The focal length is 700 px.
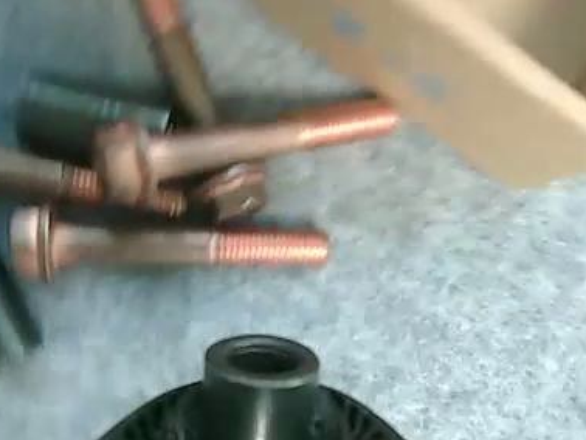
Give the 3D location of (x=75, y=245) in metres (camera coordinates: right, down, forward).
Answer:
(-0.050, 0.006, 0.160)

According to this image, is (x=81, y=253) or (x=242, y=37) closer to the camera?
(x=81, y=253)

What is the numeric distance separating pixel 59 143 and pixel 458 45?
9.1 cm

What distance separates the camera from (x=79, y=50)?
17.7 cm

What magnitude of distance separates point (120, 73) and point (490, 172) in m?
0.097

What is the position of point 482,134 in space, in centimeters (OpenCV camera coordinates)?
(4.4, -2.0, 16.3)

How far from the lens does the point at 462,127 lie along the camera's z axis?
0.167 m

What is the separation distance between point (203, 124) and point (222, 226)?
25 millimetres

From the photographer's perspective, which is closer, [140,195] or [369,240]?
[140,195]

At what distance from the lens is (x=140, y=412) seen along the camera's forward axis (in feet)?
0.369

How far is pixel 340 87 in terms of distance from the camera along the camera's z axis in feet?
0.603

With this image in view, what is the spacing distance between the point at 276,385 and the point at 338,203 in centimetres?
8.1

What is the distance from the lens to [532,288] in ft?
0.607

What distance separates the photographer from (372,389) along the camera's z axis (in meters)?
0.178

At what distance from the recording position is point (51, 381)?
169 mm

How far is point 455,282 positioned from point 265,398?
9.0cm

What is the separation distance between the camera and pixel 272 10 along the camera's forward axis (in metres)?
0.175

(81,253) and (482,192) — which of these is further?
(482,192)

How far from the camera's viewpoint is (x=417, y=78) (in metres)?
0.158

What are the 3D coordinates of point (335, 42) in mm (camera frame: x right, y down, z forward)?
(10, -41, 167)

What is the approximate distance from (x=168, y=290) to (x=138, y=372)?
2.2 centimetres
